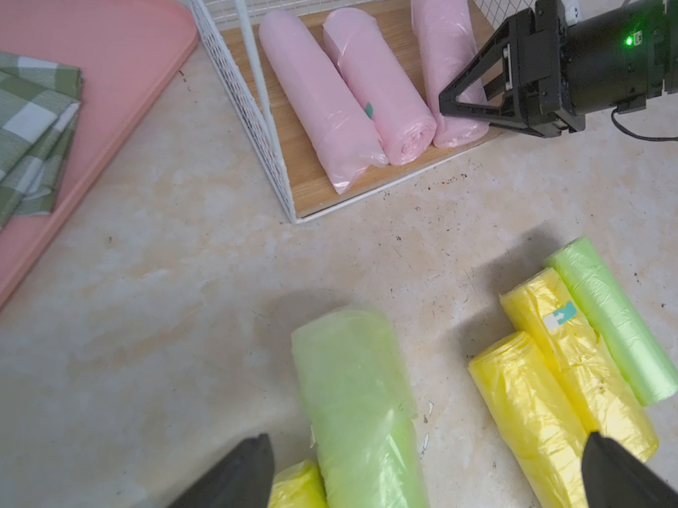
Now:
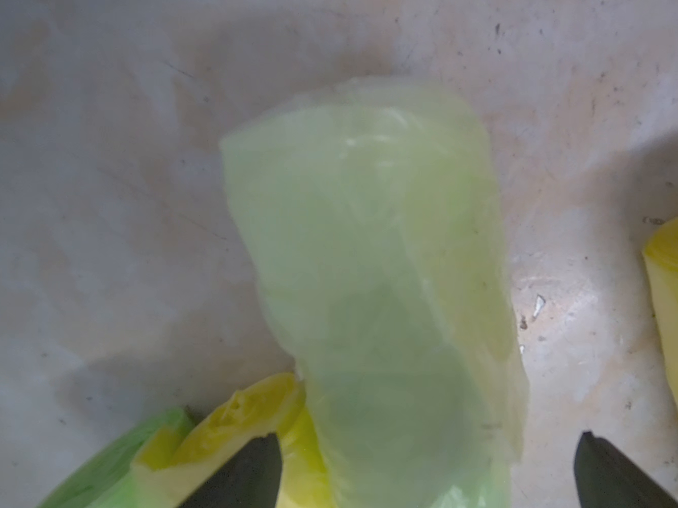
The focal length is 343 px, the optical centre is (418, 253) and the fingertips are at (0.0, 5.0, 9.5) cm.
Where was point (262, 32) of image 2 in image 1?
[298, 297]
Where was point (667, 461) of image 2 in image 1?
[530, 506]
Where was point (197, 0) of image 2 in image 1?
[271, 288]
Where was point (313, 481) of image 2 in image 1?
[318, 505]
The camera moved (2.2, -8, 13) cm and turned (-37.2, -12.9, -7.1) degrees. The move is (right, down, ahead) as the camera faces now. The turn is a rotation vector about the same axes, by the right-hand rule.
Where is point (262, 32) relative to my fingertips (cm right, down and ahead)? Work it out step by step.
Same point in image 1: (298, 297)
Lens distortion: small
Without the rotation = (298, 297) rotated by (37.2, 12.9, 7.1) degrees = (381, 47)
Shift in x = 381 - 262 = 119 px
Pixels from centre = 381 - 418 = -37 px
Depth = (focal length × move right - pixels from centre × move ahead) / shift = (343 × 2.2 - (-37) × 13) / 119 = (754.6 - (-481)) / 119 = 1235.6 / 119 = 10.4 cm
Right of the camera ≈ -4.7 cm
Down from the camera ≈ -6.3 cm
From the fingertips = (right, down, depth) - fingertips = (-4.7, -6.3, 10.4) - (0.0, 5.0, 9.5) = (-4.7, -11.3, 0.9) cm
Between the fingers? no
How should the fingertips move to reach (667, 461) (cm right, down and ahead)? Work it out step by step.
Same point in image 1: (530, 506)
Lens distortion: small
Without the rotation = (530, 506) rotated by (37.2, 12.9, 7.1) degrees = (573, 270)
Shift in y = 270 - 461 = -191 px
Pixels from centre = 270 - 253 = 17 px
Depth = (focal length × move down - pixels from centre × move ahead) / shift = (343 × (-8) - 17 × 13) / (-191) = (-2744 - 221) / (-191) = -2965 / (-191) = 15.5 cm
Right of the camera ≈ 11.3 cm
Down from the camera ≈ 8.8 cm
From the fingertips = (right, down, depth) - fingertips = (11.3, 8.8, 15.5) - (0.0, 5.0, 9.5) = (11.3, 3.8, 6.0) cm
Between the fingers? no
